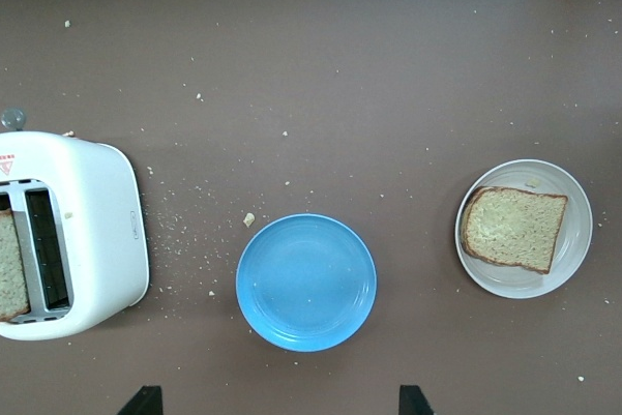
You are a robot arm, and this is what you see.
Q1. How far ahead of your fingertips is the white toaster @ (68, 188), counting only the way the gripper faces?
A1. about 25.5 cm

Q2. From the wrist camera's point of view, how high or low is the white toaster @ (68, 188) relative to the gripper's aim?
A2. up 9.6 cm

Q3. how much to nudge the hand left or right for the white toaster @ (68, 188)
A3. left 23.6 cm

Q4. How far is the blue plate @ (305, 282) displaced sideways from the gripper fingers?
A4. right 0.7 cm

Q5. Is the blue plate @ (305, 282) still farther away than 20 cm along the line the tool tip is pointing? (Y/N)
A5. Y

